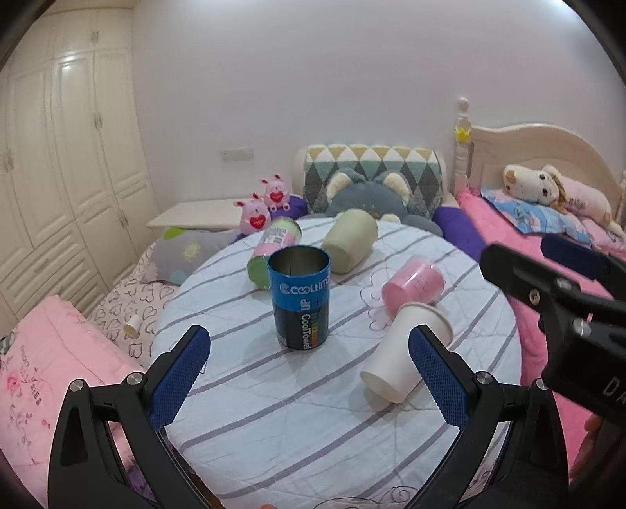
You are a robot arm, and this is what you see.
Does a leftward nudge carry the pink cup near (418, 281) away from the centre or toward the centre of the image?
[A] toward the centre
[B] away from the centre
A

Turning the camera which way, left or right, would fail to move the pink cup near (418, 281) toward the centre of the frame?
[A] right
[B] left
B

With one ping from a sonar on the camera, would it pick up the echo off the white paper cup near (390, 373) before the one off the pink cup near (418, 281)?
[A] no
[B] yes
B

For a time-of-flight sensor at the lens, would the white paper cup near (390, 373) or the pink cup near (418, 281) return its echo earlier? Select the pink cup near (418, 281) or the white paper cup near (390, 373).
[A] the white paper cup
[B] the pink cup
A

